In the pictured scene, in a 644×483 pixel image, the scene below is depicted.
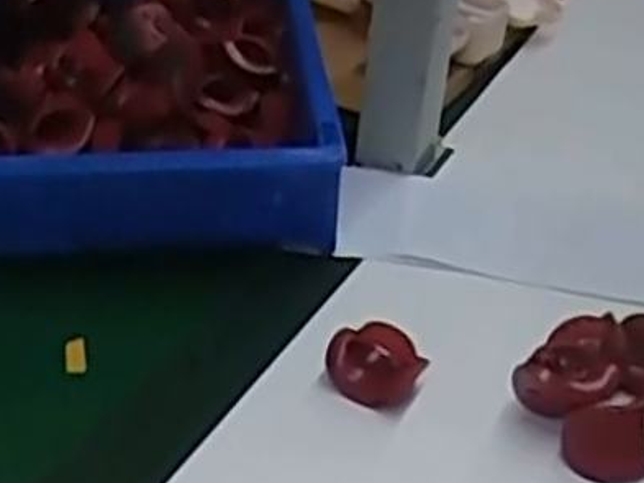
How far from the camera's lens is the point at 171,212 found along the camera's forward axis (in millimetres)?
556

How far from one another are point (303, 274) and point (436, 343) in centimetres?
9.1

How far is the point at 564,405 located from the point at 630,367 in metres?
0.039

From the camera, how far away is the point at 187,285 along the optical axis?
0.596 metres

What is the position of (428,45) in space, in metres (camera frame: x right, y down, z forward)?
(0.060, -0.112, 0.652)

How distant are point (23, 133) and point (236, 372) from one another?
17.2 centimetres

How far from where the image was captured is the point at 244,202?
554mm

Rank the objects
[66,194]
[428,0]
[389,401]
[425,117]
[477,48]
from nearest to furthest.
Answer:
[389,401] < [66,194] < [428,0] < [425,117] < [477,48]

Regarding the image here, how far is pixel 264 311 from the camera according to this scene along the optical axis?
61.2cm

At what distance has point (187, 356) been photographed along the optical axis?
62.5 centimetres

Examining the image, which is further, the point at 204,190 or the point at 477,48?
the point at 477,48

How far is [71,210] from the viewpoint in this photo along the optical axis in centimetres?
55.5

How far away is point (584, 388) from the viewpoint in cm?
47.4

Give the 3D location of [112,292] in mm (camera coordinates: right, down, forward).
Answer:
(-109, 26, 600)

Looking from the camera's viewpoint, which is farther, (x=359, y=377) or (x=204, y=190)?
(x=204, y=190)

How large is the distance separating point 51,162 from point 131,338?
12.6 cm

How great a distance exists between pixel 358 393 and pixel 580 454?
0.096 m

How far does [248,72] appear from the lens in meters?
0.642

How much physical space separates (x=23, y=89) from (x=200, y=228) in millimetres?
132

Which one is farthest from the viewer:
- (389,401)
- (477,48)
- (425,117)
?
(477,48)

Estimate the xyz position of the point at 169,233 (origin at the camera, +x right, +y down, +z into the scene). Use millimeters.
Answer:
(-76, -4, 570)

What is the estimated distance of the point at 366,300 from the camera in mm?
599

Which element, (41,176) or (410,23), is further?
(410,23)
